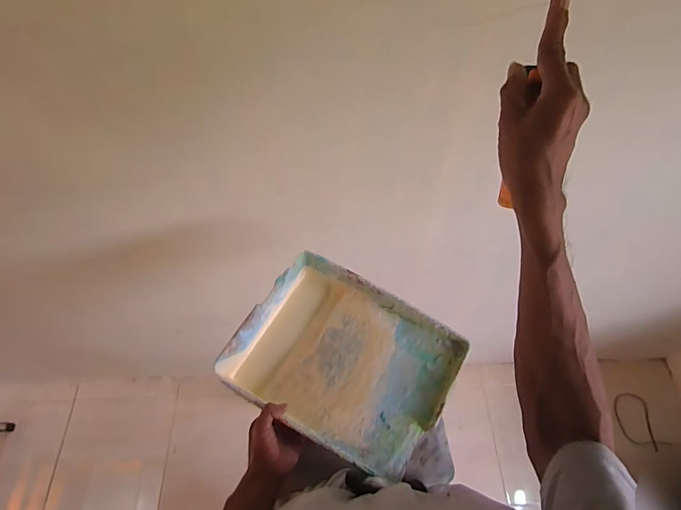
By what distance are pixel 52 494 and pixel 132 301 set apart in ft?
3.28

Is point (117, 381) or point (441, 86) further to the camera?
point (117, 381)

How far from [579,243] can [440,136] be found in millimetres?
1641

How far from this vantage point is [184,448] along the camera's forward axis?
2084 millimetres

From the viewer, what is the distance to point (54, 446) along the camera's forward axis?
2.04 meters

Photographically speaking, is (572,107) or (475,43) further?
(475,43)

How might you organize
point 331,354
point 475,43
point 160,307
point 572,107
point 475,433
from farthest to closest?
point 160,307 > point 475,433 > point 331,354 > point 475,43 > point 572,107

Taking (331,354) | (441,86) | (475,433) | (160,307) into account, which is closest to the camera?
(441,86)

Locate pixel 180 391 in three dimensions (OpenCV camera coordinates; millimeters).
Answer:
(-817, 695, 2091)

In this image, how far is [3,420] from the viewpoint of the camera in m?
2.02

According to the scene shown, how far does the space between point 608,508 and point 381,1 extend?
59.1 cm

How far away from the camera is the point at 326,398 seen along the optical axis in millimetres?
692

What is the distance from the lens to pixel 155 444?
2.19 metres

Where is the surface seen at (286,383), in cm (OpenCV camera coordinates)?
(-9.5, 22.9, 72.9)

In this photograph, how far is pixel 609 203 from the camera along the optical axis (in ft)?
6.04

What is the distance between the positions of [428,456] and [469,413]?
1412mm

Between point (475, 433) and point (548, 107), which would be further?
point (475, 433)

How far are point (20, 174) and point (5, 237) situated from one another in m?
0.30

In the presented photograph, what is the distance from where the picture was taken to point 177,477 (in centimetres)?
202.4

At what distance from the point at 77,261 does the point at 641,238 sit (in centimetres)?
251.6

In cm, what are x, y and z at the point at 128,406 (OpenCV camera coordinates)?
(-112.2, 80.4, 216.7)

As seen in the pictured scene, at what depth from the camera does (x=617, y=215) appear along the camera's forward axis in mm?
1799

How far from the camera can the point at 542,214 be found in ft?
1.17
